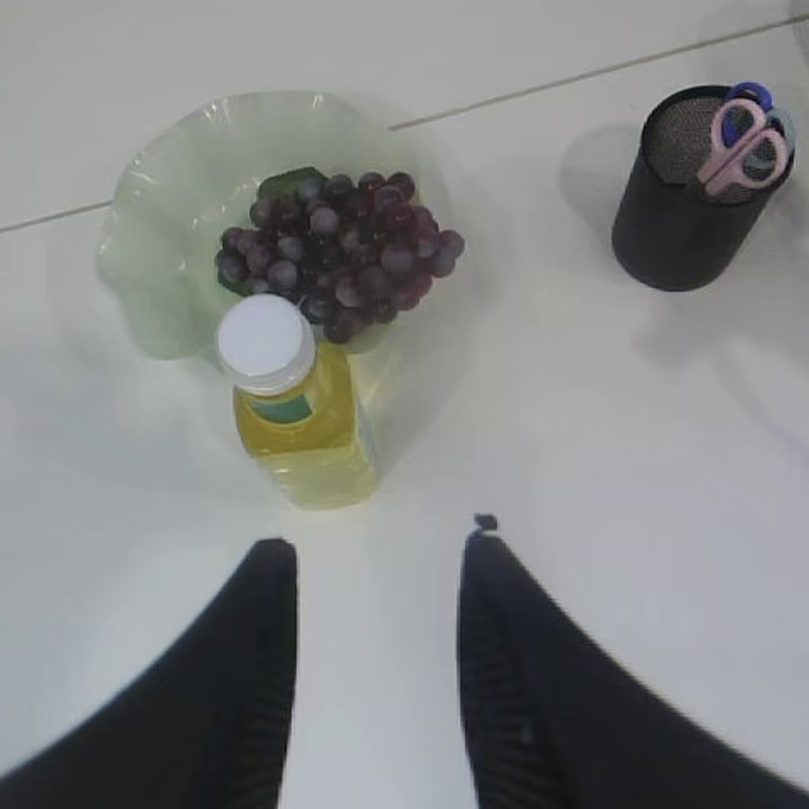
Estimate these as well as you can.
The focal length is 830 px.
If the gripper were to line up with the grape seen at x=324, y=219, would it shift left or right?
left

Along the approach axis only, how far from the fingertips to the grape seen at x=324, y=219 in cm?
about 41.2 cm

Figure out the distance from the fingertips to the bottle. Use cm.
about 27.1 cm

